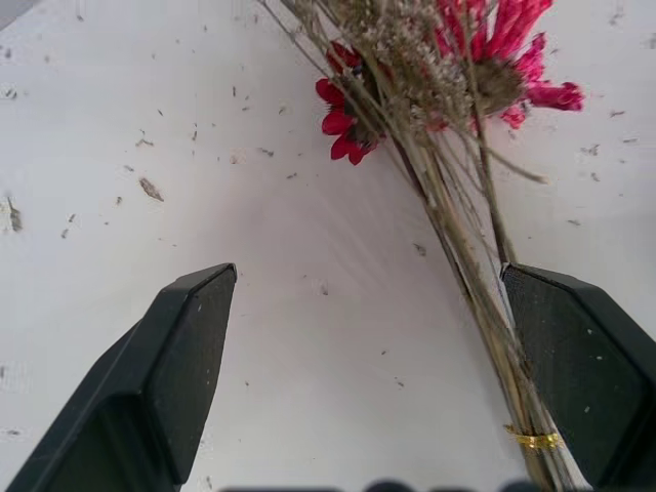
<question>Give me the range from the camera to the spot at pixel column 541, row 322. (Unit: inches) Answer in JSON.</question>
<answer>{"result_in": 3}</answer>
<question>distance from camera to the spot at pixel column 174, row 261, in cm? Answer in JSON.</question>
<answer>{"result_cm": 17}</answer>
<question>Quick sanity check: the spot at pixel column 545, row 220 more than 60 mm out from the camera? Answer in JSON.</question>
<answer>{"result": true}</answer>
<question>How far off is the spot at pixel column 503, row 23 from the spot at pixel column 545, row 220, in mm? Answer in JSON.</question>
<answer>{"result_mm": 71}</answer>
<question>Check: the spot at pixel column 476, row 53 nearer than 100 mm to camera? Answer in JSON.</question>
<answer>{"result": false}</answer>
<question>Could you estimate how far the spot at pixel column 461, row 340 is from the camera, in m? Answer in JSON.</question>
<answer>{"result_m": 0.16}</answer>
